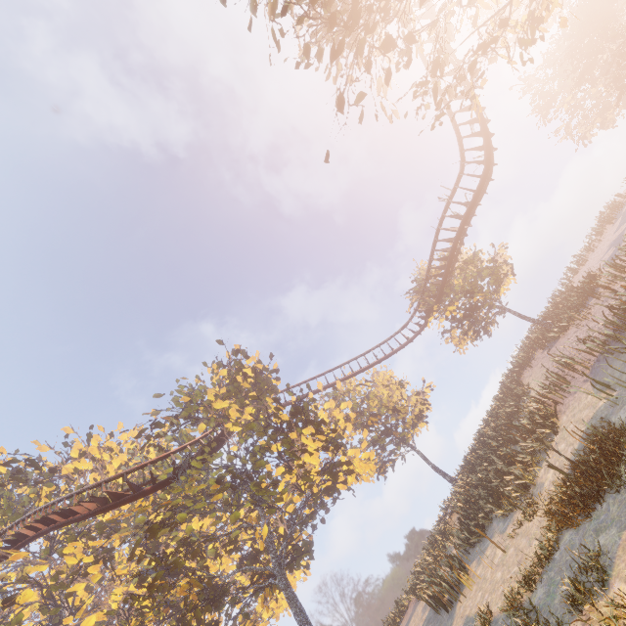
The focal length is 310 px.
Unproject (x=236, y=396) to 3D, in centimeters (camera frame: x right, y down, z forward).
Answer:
(-540, 588, 2200)

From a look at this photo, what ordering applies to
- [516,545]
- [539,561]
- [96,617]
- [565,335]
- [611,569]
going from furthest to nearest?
[96,617], [565,335], [516,545], [539,561], [611,569]

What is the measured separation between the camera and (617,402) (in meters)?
9.39

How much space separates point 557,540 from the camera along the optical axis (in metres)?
8.16

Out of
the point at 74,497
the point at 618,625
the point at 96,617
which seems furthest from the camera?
the point at 96,617

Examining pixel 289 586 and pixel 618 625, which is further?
pixel 289 586

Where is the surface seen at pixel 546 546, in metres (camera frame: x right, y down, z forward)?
(6.01, 6.01, 8.07)

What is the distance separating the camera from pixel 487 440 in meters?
23.3

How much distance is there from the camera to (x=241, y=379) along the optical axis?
22.8m

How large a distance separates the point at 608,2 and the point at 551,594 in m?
42.4

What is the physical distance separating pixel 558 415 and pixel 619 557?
406 inches

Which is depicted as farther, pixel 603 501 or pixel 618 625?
pixel 603 501

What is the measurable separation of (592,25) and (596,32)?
0.70m

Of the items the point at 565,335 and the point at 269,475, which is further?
the point at 565,335

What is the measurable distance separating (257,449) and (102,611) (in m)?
17.8

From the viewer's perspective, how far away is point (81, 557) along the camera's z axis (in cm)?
2059

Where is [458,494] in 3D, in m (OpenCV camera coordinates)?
(11.27, 14.08, 24.28)

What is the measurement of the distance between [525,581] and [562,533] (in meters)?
1.63

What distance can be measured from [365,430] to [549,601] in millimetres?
15513

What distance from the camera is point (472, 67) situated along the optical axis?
8.09 meters

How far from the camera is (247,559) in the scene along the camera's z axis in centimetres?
2319

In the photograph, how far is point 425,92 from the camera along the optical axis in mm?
8891

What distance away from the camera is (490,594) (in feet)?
33.8
